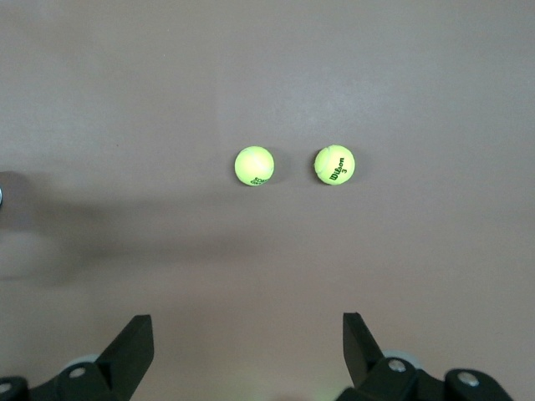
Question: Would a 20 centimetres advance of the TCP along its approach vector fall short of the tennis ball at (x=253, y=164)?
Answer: Yes.

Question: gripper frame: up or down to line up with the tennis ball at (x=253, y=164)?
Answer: Up.

